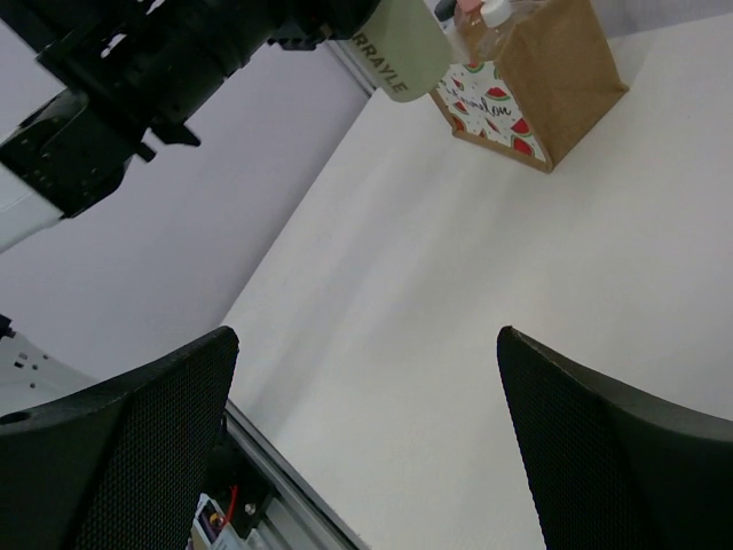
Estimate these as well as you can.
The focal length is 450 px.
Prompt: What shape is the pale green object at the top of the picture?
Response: It is a cylinder with a rounded edge at its end.

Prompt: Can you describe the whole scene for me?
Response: A dark robotic arm reaches in from the upper left, holding a pale green container over a white tabletop. Near the top, a brown bag with a watermelon print holds several bottles, and two dark gripper fingers stick up from the bottom of the view. Some metal framing and wiring can be seen at the lower left, below the table's edge.

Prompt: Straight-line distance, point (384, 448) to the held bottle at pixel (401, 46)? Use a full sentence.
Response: Between point (384, 448) and the held bottle at pixel (401, 46), the distance is 39.4 cm.

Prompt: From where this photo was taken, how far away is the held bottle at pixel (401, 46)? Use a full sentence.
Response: Relative to the camera, the held bottle at pixel (401, 46) sits at a depth of 35.3 cm.

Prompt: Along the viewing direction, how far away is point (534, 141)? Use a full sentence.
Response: The camera sees point (534, 141) at a depth of 53.2 cm.

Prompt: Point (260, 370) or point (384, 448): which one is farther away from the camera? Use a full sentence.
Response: Comparing point (384, 448) and point (260, 370), the more distant object is point (260, 370).

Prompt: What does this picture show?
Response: It shows a robot's view of a white table where another dark mechanical arm holds a pale green container beside a brown, watermelon-patterned bag of bottles.

